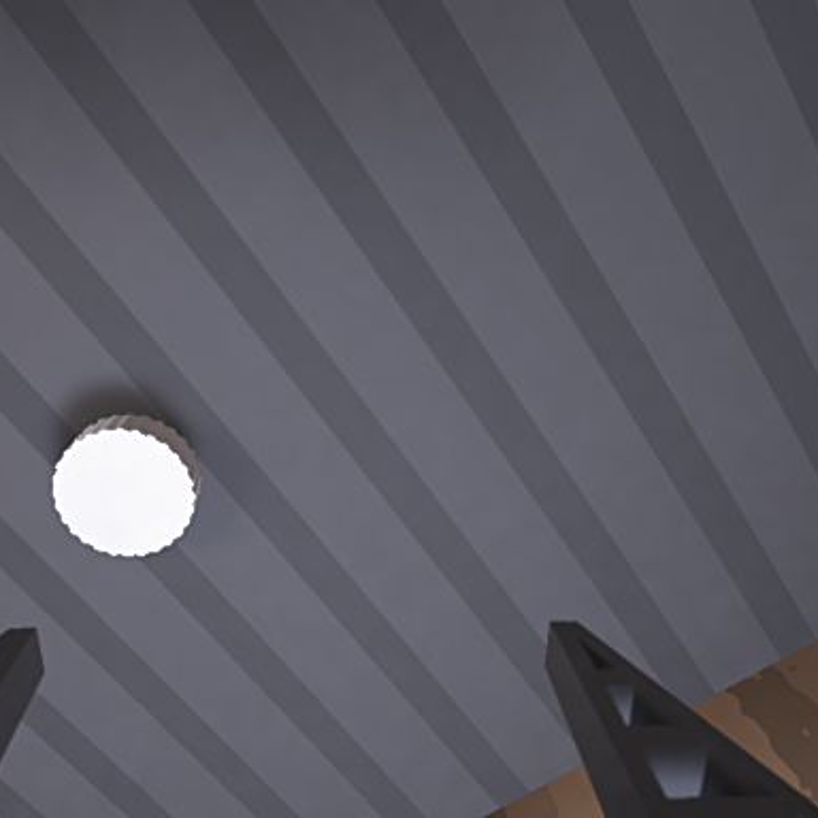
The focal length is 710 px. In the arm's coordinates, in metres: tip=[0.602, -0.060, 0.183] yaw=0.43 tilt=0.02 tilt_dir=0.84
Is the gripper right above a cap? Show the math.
Cap: at (126, 484)
Spot straight below the gripper: (300, 420)
Error right in the picture ~ -0.055 m
Error up in the picture ~ -0.014 m
Picture right, in the arm's axes = (cos(yaw), sin(yaw)) = (cos(0.43), sin(0.43)) = (0.909, 0.417)
Picture up, in the arm's axes = (-sin(yaw), cos(yaw)) = (-0.417, 0.909)
Move = error right * picture right + error up * picture up = -0.055 * (0.909, 0.417) + (-0.014) * (-0.417, 0.909) = (-0.044, -0.036) m
New position = tip + move = (0.602, -0.060) + (-0.044, -0.036) = (0.558, -0.096) m
Distance to move = sqrt((-0.044)**2 + (-0.036)**2) = 0.057 m
Lined up (within 0.02 m)? 0.057 >= 0.02, so no
